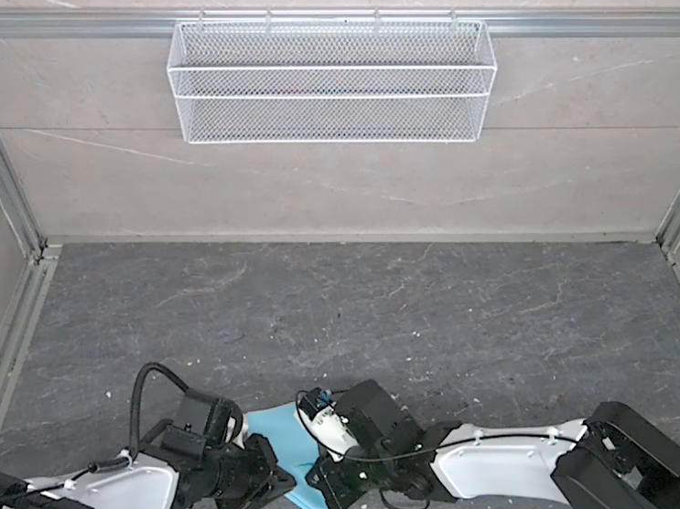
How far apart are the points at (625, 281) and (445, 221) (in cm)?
33.5
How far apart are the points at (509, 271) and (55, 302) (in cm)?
79.8
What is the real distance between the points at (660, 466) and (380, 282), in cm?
68.9
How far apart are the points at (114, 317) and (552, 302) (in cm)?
74.8
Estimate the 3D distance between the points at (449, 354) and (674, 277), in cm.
50.0
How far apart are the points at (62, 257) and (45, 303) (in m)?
0.111
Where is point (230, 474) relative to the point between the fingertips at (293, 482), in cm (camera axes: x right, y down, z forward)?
-7.0, -4.2, -11.4
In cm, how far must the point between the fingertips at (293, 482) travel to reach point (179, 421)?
22.8
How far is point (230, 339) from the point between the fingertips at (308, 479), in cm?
28.2
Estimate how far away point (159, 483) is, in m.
0.639
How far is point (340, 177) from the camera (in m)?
1.172
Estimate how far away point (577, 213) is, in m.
1.236
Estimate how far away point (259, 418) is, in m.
1.028
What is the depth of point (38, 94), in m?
1.042
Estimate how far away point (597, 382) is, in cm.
104.4
